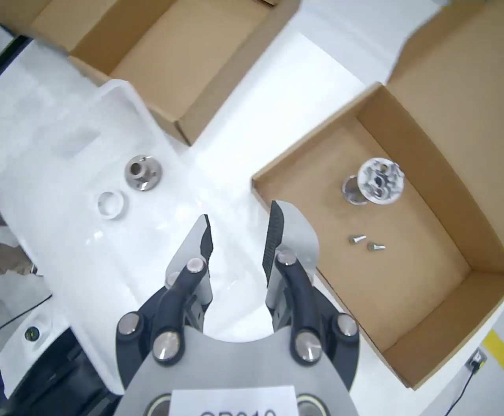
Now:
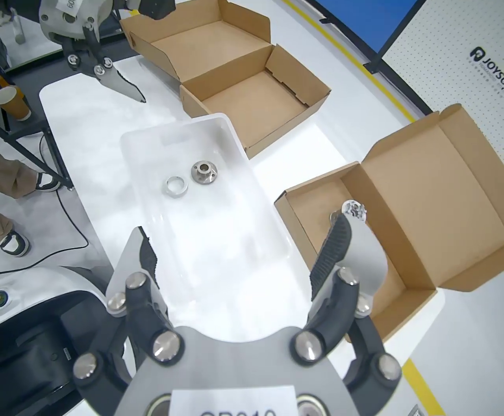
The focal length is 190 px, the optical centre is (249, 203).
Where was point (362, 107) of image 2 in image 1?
out of view
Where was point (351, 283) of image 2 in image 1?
on the gripper
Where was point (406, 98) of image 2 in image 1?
out of view
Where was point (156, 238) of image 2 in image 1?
[109, 277]
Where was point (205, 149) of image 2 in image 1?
[134, 137]
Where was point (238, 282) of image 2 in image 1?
[221, 308]
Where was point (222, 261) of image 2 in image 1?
hidden
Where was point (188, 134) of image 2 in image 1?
[92, 128]
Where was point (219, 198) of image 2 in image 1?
[172, 204]
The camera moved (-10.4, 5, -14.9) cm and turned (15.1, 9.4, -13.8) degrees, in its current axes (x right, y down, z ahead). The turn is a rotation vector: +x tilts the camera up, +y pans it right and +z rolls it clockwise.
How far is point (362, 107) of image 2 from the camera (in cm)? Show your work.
Same point in image 1: out of view, so can't triangulate
Depth: about 136.1 cm
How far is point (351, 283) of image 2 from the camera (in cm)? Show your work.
Same point in image 1: it moves with the camera, so can't triangulate
Depth: about 7.5 cm
